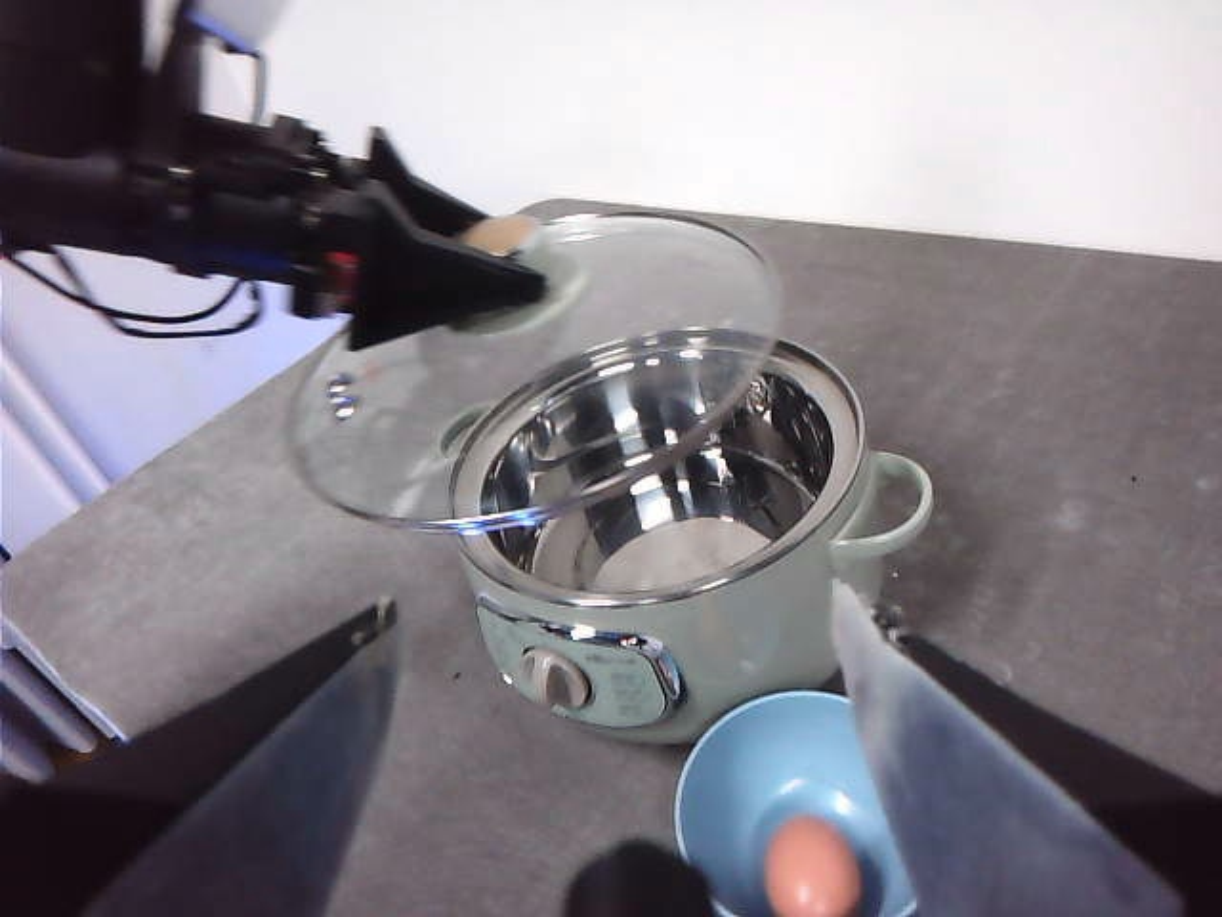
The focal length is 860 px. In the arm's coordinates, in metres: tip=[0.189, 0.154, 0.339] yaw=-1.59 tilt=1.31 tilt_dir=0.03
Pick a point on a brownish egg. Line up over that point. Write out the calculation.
Brownish egg: pixel (816, 866)
Going straight down, the gripper lands: below the image
Error right in the image ≈ 0.037 m
Error up in the image ≈ 0.108 m
Image right, in the arm's axes = (cos(yaw), sin(yaw)) = (cos(-1.59), sin(-1.59)) = (-0.019, -1.000)
Image up, in the arm's axes = (-sin(yaw), cos(yaw)) = (1.000, -0.019)
Move = error right × image right + error up × image up = 0.037 × (-0.019, -1.000) + 0.108 × (1.000, -0.019) = (0.107, -0.039) m
New position = tip + move = (0.189, 0.154) + (0.107, -0.039) = (0.296, 0.115) m
Distance to move = √(0.107² + (-0.039)²) = 0.114 m
Lined up to begin with (within 0.02 m)? 0.114 ≥ 0.02, so no
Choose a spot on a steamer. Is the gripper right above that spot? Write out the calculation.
Steamer: pixel (755, 608)
Going straight down, the gripper lands: below the image
Error right in the image ≈ 0.026 m
Error up in the image ≈ 0.191 m
Image right, in the arm's axes = (cos(yaw), sin(yaw)) = (cos(-1.59), sin(-1.59)) = (-0.019, -1.000)
Image up, in the arm's axes = (-sin(yaw), cos(yaw)) = (1.000, -0.019)
Move = error right × image right + error up × image up = 0.026 × (-0.019, -1.000) + 0.191 × (1.000, -0.019) = (0.191, -0.030) m
New position = tip + move = (0.189, 0.154) + (0.191, -0.030) = (0.380, 0.124) m
Distance to move = √(0.191² + (-0.030)²) = 0.193 m
Lined up (within 0.02 m)? 0.193 ≥ 0.02, so no
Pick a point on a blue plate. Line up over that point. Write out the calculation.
Blue plate: pixel (736, 812)
Going straight down, the gripper lands: below the image
Error right in the image ≈ 0.004 m
Error up in the image ≈ 0.146 m
Image right, in the arm's axes = (cos(yaw), sin(yaw)) = (cos(-1.59), sin(-1.59)) = (-0.019, -1.000)
Image up, in the arm's axes = (-sin(yaw), cos(yaw)) = (1.000, -0.019)
Move = error right × image right + error up × image up = 0.004 × (-0.019, -1.000) + 0.146 × (1.000, -0.019) = (0.146, -0.007) m
New position = tip + move = (0.189, 0.154) + (0.146, -0.007) = (0.335, 0.147) m
Distance to move = √(0.146² + (-0.007)²) = 0.146 m
Lined up to begin with (within 0.02 m)? 0.146 ≥ 0.02, so no
